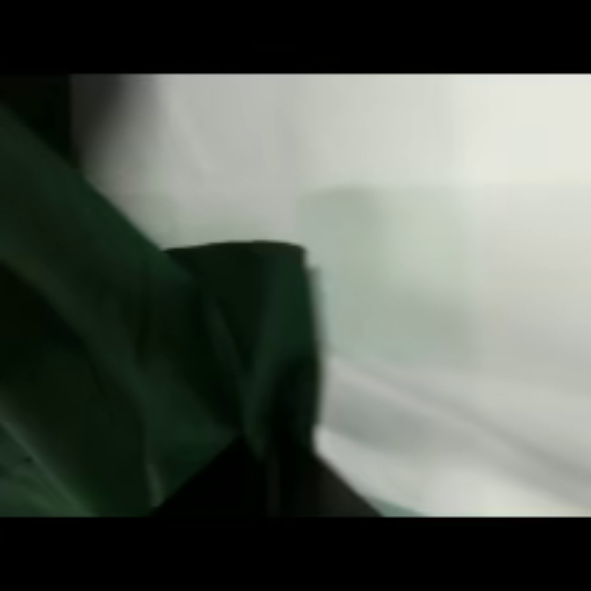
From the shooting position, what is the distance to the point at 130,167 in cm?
17.9

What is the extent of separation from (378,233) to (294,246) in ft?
0.08

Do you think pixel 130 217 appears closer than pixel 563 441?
No

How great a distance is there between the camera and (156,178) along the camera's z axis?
0.17m

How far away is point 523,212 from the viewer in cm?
11.9

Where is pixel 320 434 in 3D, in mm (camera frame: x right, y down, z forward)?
(19, 31, 177)

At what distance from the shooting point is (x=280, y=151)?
5.77 inches

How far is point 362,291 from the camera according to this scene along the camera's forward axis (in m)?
0.15

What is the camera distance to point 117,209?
191 mm

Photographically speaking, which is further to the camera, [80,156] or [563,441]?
[80,156]

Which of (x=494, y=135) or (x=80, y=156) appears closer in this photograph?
(x=494, y=135)

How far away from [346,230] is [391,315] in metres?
0.02

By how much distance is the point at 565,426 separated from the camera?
12.9cm

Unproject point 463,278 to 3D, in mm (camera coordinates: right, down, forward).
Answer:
(45, -11, 131)

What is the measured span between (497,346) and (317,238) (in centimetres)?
4.9

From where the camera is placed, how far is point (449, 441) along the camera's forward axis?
149mm

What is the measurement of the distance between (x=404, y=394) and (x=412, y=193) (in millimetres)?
51

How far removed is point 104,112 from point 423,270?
105mm

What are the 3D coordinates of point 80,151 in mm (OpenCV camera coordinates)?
(-55, -56, 191)

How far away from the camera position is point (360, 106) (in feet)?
0.43
